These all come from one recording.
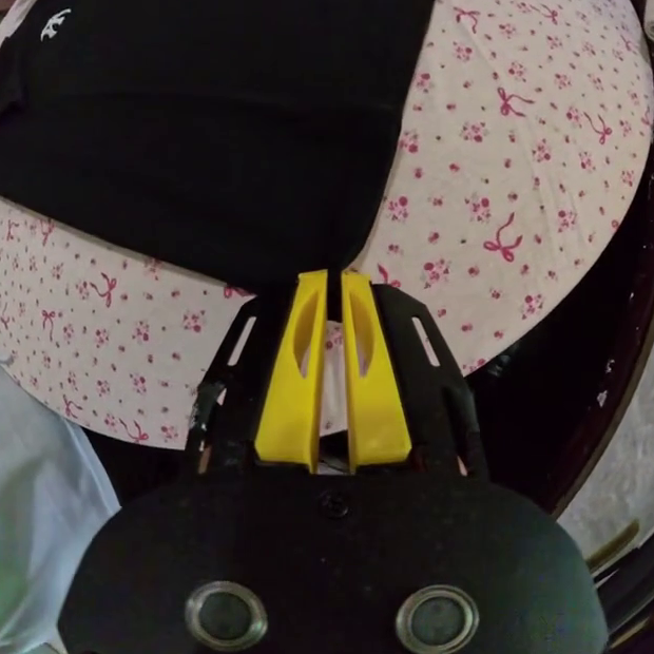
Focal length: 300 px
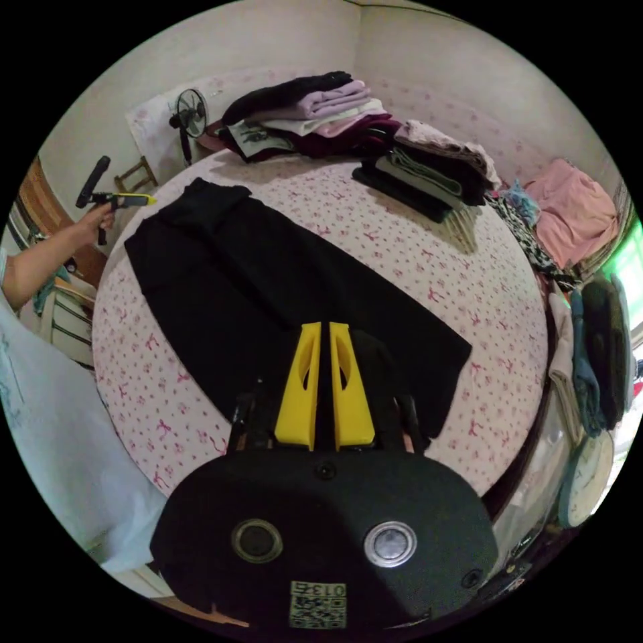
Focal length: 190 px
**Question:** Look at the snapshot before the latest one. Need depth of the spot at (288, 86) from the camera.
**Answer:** approx. 16.0 cm

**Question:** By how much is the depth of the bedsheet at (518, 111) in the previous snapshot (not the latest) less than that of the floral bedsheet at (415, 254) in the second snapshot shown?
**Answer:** 16.2 cm

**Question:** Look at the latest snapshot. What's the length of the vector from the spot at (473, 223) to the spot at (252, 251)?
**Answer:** approx. 59.1 cm

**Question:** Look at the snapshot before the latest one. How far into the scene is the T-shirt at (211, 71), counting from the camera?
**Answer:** approx. 16.0 cm

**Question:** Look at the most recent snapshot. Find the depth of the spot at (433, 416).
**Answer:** approx. 20.6 cm

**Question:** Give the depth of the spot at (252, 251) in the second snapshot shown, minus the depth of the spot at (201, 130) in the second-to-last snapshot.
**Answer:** 11.8 cm

